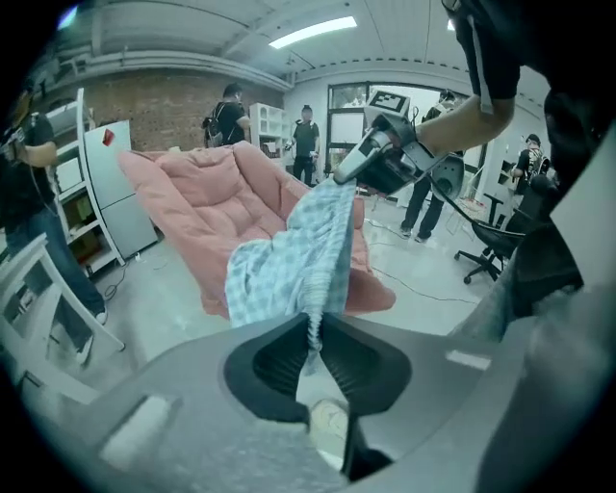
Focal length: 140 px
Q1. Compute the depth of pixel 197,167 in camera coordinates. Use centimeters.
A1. approximately 38.7 centimeters

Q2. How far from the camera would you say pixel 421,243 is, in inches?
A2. approximately 57.1 inches

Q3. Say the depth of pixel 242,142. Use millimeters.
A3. approximately 636 millimeters

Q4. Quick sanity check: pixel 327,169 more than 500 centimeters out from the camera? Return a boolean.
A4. false

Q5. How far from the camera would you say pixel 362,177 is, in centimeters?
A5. approximately 23.1 centimeters

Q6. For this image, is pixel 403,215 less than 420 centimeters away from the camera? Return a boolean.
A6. true

